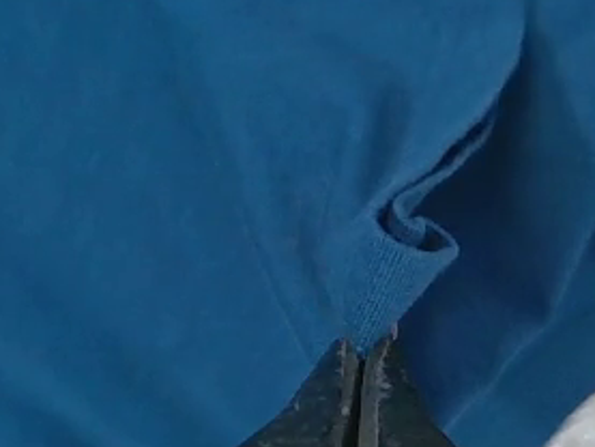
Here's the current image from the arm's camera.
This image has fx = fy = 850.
### How far is the spot at [535, 441] from me, looking through this camera (meters)? No need to be exact. Reply in plain English.
The spot at [535, 441] is at a depth of 0.29 meters.

### From where this photo was taken, how far away is the spot at [44, 110] (meters)? No need to be exact. Reply in plain English.
The spot at [44, 110] has a depth from the camera of 0.30 meters.

### Depth to the spot at [117, 443], please. Report lengths in meters. No need to be exact. Reply in plain English.
The range from the camera to the spot at [117, 443] is 0.32 meters.

### The spot at [39, 91] closer than the spot at [480, 9]?
no

### Taking depth into account, what's the distance between the spot at [52, 31] and the spot at [480, 9] (meters)? No need to be exact. Reply in plain English.
Measured point to point, the spot at [52, 31] and the spot at [480, 9] are 0.14 meters apart.

### Guess how far the spot at [52, 31] is from the lens. Report lengths in meters. No need to be exact. Reply in plain English.
The spot at [52, 31] lies at roughly 0.29 meters from the camera.

